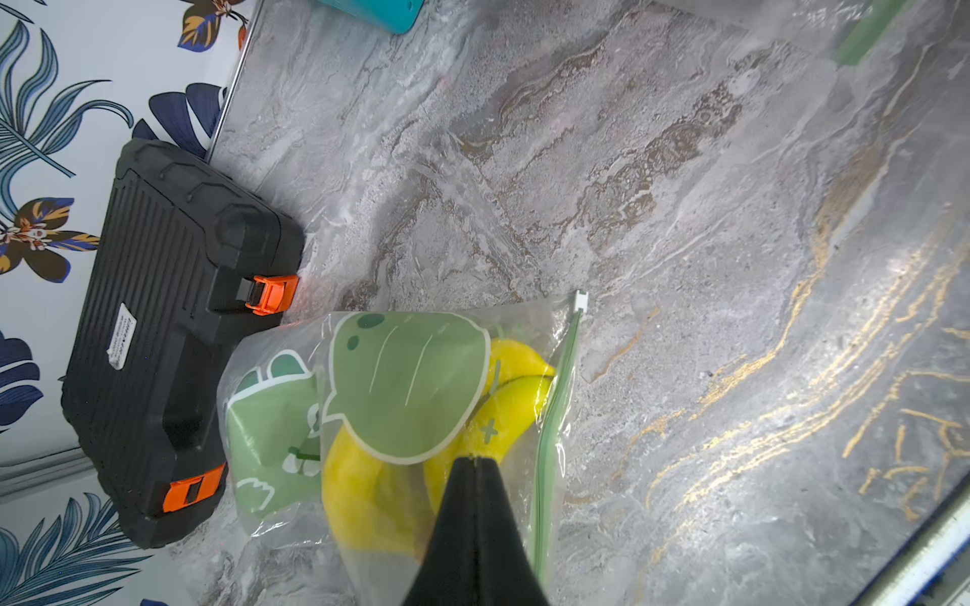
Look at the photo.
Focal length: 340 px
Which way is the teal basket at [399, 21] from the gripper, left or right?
That's left.
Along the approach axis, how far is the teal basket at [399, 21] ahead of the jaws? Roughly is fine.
Still 12 inches.
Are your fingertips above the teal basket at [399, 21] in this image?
No.
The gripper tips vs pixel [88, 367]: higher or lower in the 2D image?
In the 2D image, the gripper tips appear lower than pixel [88, 367].
